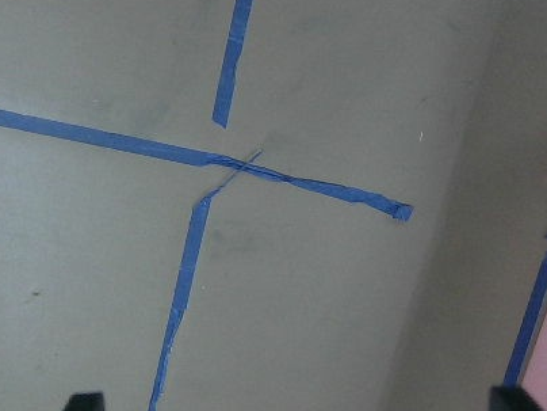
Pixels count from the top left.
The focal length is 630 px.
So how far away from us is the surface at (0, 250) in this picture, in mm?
approx. 395 mm
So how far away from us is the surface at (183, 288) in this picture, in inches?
approx. 16.3 in
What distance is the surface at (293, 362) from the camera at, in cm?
approx. 43.3 cm
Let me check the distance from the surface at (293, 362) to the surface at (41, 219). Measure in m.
approx. 0.192 m
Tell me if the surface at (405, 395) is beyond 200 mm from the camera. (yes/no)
yes
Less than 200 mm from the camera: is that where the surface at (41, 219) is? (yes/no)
no
